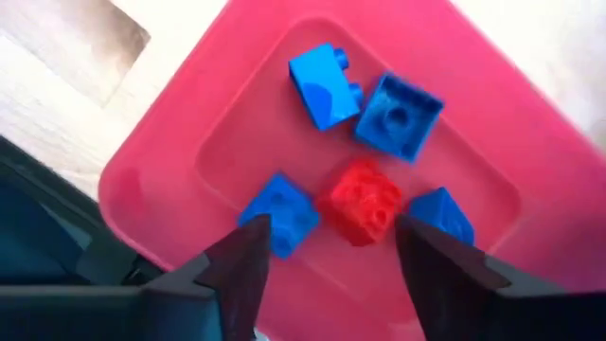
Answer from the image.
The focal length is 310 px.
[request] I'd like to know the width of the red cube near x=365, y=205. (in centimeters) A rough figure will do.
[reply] ~4 cm.
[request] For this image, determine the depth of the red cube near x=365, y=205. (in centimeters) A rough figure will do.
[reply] ~15 cm.
